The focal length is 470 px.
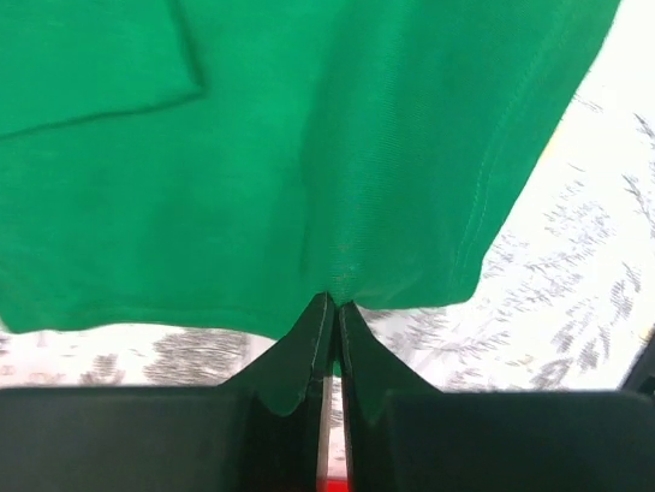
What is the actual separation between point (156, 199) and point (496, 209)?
0.147m

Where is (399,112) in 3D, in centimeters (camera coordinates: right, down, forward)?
(2.7, -5.0, 17.7)

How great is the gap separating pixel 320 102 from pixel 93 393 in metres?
0.165

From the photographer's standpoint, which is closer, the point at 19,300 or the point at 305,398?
the point at 305,398

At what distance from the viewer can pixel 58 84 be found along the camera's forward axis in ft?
0.585

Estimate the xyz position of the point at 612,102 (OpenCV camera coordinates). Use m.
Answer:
(0.119, -0.060, 0.193)

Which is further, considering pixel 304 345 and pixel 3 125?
pixel 3 125

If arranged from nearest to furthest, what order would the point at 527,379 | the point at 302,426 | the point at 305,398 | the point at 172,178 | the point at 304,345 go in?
the point at 302,426 → the point at 305,398 → the point at 304,345 → the point at 172,178 → the point at 527,379

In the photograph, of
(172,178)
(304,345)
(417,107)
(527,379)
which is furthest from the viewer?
(527,379)

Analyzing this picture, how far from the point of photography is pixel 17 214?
19.7 cm

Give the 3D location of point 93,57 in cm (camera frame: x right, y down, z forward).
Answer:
(-8.6, -7.0, 17.4)

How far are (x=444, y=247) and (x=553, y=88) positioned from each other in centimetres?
7.8

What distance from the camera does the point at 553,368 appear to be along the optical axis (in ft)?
0.818

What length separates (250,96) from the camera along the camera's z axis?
185 mm

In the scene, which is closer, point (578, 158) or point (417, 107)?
point (417, 107)

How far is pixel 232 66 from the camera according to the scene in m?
0.180

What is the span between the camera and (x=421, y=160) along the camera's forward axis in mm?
185

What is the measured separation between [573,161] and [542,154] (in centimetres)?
1.5

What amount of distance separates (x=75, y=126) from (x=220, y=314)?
100mm

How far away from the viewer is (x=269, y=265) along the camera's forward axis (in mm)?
215

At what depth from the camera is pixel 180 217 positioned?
20.4 cm

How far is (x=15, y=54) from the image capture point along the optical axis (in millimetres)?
174

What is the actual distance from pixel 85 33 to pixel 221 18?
0.049 metres
